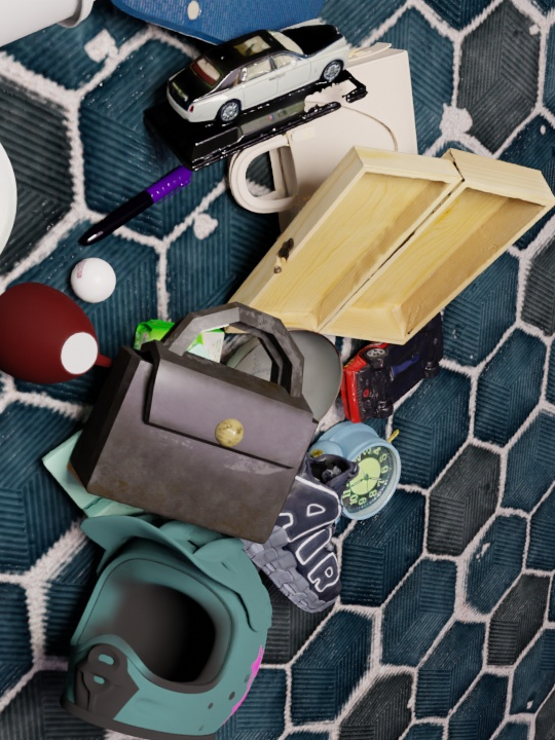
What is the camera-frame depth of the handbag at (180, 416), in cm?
84.3
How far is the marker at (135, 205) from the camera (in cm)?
87.2
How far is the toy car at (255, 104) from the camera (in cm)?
83.6
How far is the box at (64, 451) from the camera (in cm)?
91.0
